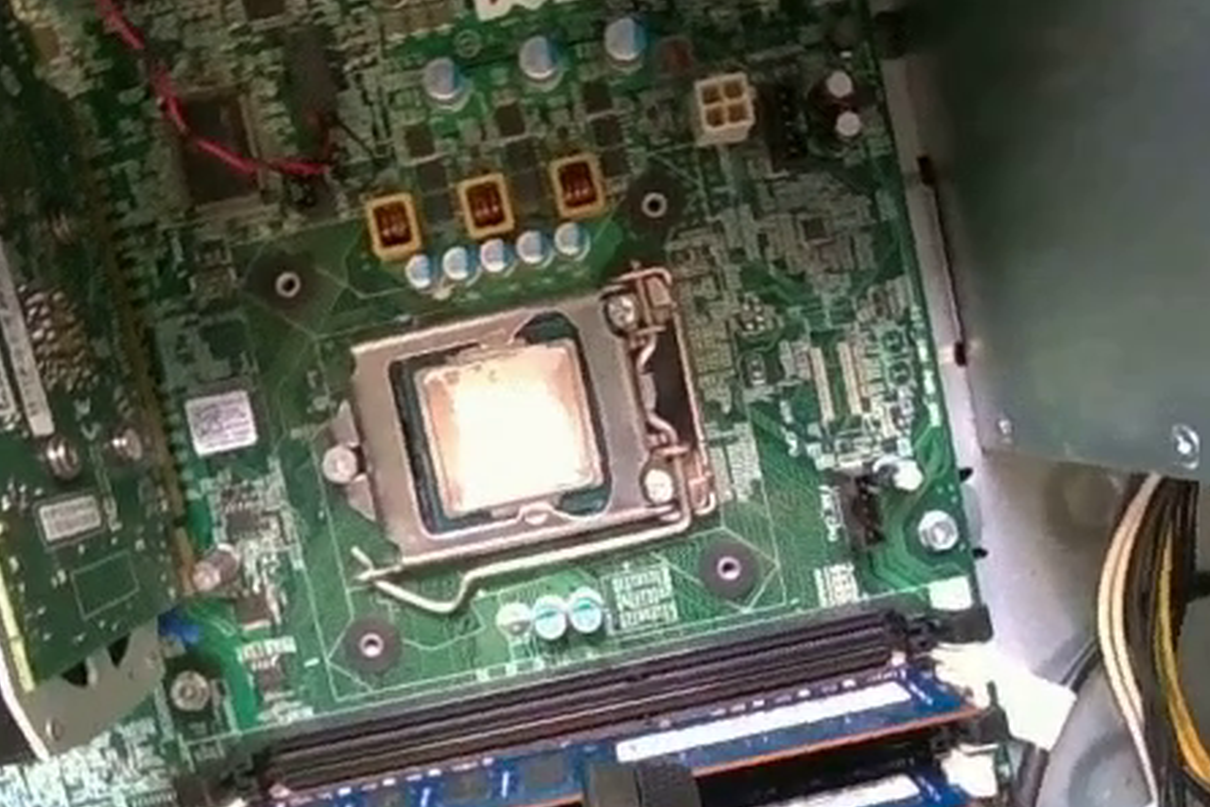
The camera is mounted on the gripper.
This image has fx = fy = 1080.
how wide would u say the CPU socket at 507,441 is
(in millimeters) Around 51 mm.
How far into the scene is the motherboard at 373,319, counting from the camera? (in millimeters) Around 216 mm.
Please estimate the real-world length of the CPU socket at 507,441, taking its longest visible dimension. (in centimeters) Around 7.3 cm.
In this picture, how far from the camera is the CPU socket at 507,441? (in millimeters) Around 213 mm.
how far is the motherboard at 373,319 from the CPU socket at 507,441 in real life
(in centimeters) Around 3.7 cm.
